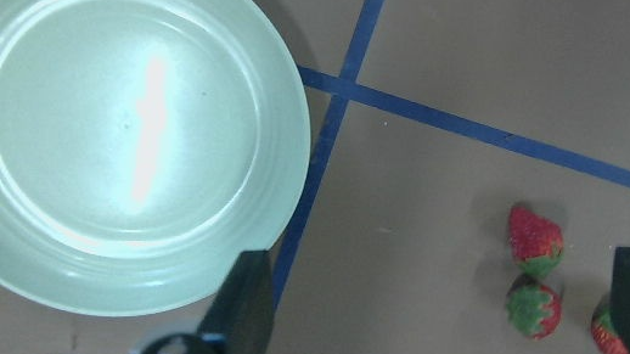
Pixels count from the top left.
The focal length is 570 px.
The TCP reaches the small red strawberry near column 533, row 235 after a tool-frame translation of 0.06 m right, 0.05 m down and 0.15 m forward.
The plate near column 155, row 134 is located 0.20 m from the end effector's fingertips.
